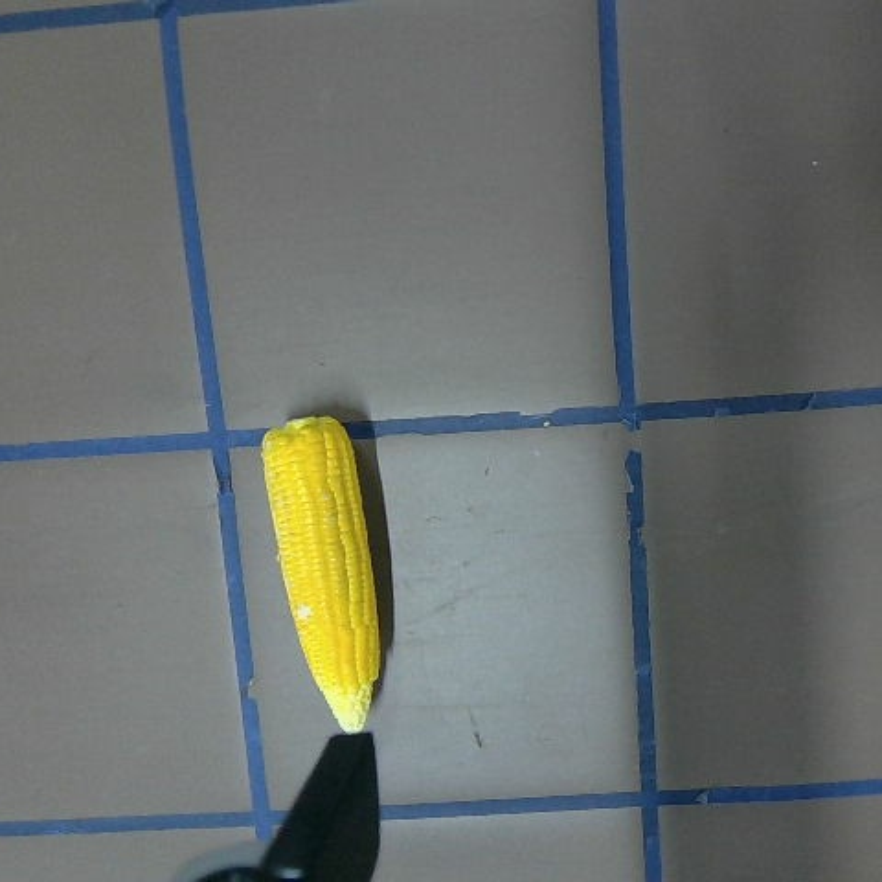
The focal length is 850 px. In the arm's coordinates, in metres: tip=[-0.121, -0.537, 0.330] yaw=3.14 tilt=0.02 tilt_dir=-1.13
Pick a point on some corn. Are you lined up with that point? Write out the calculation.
Corn: at (311, 476)
Going straight down, the gripper lands at: (593, 484)
Error right in the picture ≈ -0.154 m
Error up in the picture ≈ 0.013 m
Picture right, in the arm's axes = (cos(yaw), sin(yaw)) = (cos(3.14), sin(3.14)) = (-1.000, 0.002)
Picture up, in the arm's axes = (-sin(yaw), cos(yaw)) = (-0.002, -1.000)
Move = error right * picture right + error up * picture up = -0.154 * (-1.000, 0.002) + 0.013 * (-0.002, -1.000) = (0.154, -0.013) m
New position = tip + move = (-0.121, -0.537) + (0.154, -0.013) = (0.033, -0.550) m
Length of the move = sqrt(0.154^2 + (-0.013)^2) = 0.155 m
Lined up (within 0.02 m)? 0.155 >= 0.02, so no
